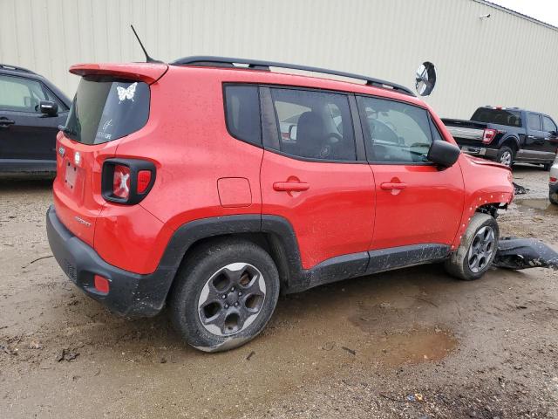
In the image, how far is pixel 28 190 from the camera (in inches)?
265

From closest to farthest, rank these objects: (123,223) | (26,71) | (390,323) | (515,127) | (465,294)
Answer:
(123,223) < (390,323) < (465,294) < (26,71) < (515,127)

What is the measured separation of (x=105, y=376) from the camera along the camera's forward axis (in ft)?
8.04

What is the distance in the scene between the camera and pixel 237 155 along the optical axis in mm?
2500

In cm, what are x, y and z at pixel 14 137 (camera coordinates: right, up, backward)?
(-376, 102, -616)

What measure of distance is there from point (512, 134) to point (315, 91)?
10.7m

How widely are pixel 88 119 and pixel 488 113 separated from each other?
503 inches

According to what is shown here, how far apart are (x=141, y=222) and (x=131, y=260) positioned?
0.71 feet

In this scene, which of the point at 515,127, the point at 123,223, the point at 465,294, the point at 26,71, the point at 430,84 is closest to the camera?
the point at 123,223

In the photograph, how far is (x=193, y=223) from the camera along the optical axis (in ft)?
7.68

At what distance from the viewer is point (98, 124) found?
2.49 meters

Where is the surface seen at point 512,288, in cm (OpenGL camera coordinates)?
(223, -75, -414)

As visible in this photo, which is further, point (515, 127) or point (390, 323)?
point (515, 127)

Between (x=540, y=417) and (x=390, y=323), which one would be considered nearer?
(x=540, y=417)

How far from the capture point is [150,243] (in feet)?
7.41

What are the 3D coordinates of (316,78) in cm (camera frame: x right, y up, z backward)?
(26, 91, -301)

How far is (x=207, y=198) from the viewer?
2.37 meters

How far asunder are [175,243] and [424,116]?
7.92 feet

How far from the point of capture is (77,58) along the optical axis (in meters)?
8.75

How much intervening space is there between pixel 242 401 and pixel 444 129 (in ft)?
9.08

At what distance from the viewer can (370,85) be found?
11.1ft

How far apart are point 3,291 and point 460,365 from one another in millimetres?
3388

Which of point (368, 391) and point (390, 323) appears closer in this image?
point (368, 391)
